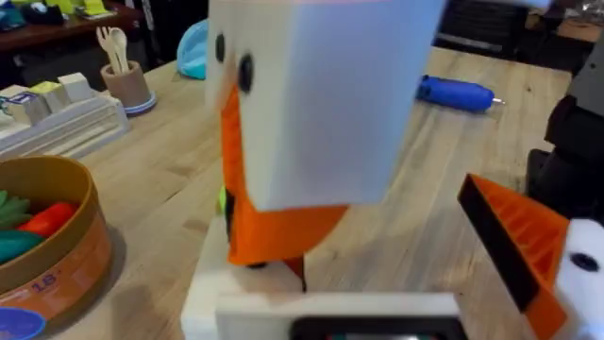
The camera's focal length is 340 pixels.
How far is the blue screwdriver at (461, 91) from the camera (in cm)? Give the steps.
Physical size: about 4.6 cm
Edge pixels: (459, 109), (463, 82)
Size in pixels = sqrt((463 - 459)^2 + (109 - 82)^2) = 27 px
Distance = focal length * physical size / size in pixels = 340 * 4.6 / 27 = 57.9 cm
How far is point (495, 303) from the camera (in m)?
0.32
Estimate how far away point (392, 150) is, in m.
0.09
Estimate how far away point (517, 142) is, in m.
0.53
